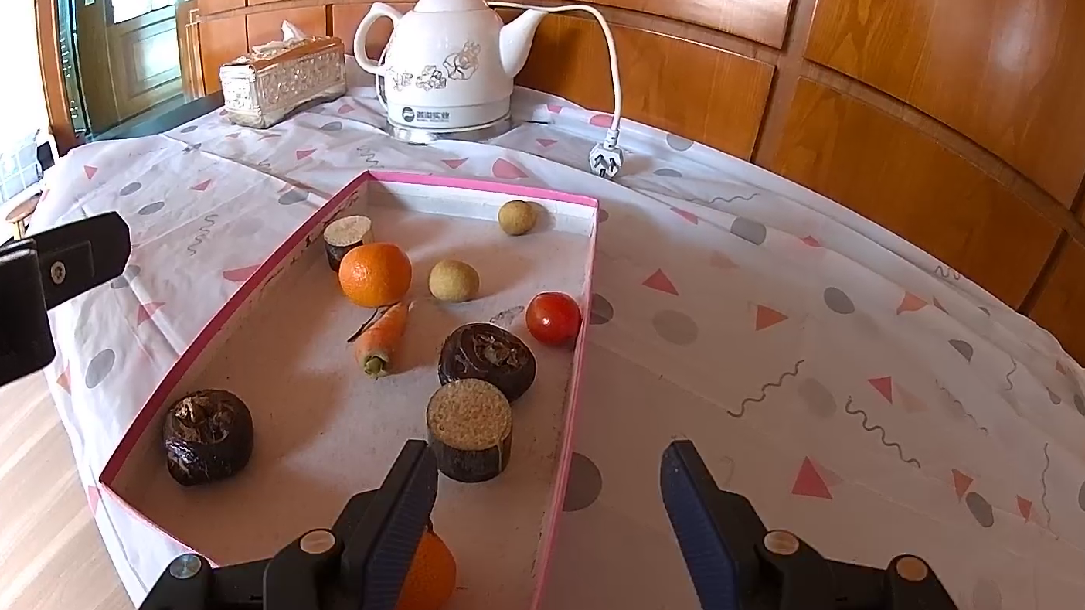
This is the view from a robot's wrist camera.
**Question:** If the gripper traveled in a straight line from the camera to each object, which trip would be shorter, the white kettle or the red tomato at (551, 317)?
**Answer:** The red tomato.

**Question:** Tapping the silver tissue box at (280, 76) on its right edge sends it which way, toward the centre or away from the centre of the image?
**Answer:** Away from the centre.

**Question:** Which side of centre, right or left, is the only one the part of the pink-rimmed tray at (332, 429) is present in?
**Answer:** Left.

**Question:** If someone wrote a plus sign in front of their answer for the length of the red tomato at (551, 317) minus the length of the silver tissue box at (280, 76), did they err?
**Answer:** Yes.

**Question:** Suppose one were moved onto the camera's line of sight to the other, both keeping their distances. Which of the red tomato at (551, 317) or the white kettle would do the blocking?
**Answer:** The red tomato.

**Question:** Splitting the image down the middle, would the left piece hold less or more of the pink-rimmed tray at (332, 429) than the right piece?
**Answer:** More.

